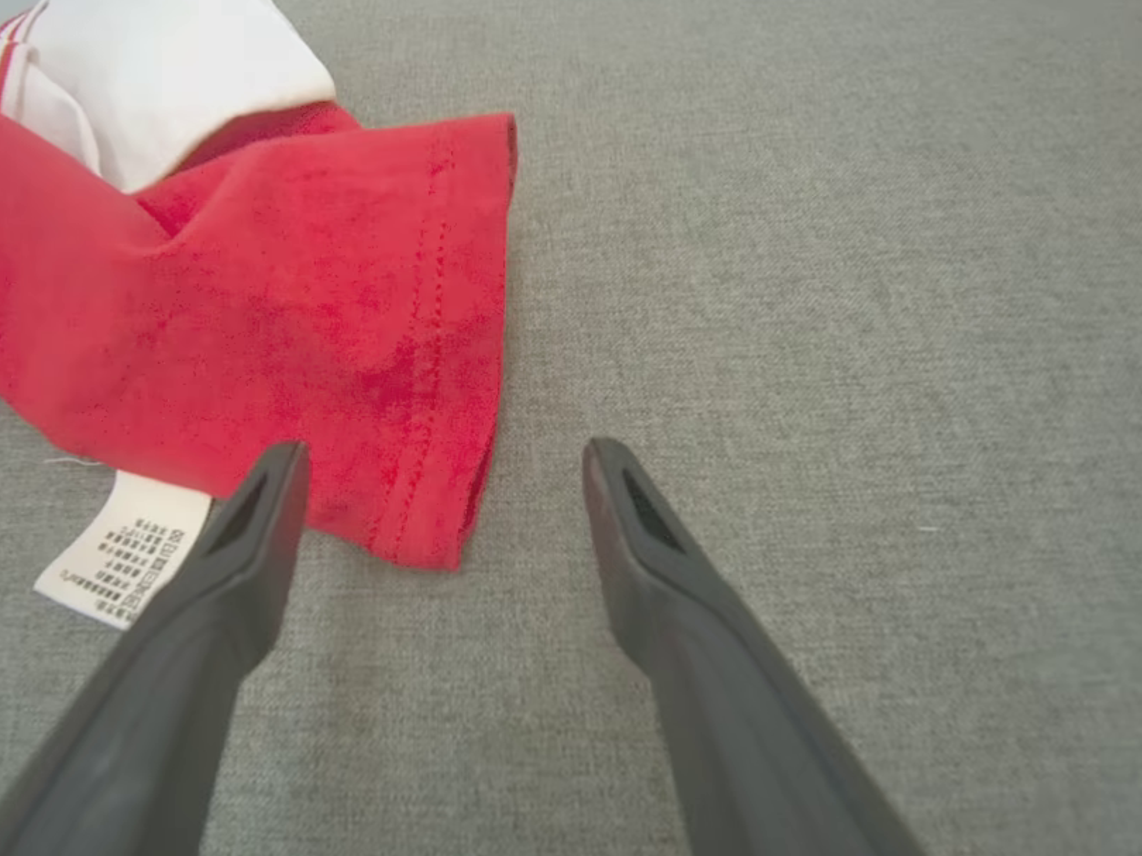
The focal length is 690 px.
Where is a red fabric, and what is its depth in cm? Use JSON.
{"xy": [234, 312], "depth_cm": 12.9}
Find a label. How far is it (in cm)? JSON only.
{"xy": [121, 559], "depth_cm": 13.6}
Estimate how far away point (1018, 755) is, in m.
0.10
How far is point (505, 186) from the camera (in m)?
0.13
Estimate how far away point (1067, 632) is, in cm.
10.8
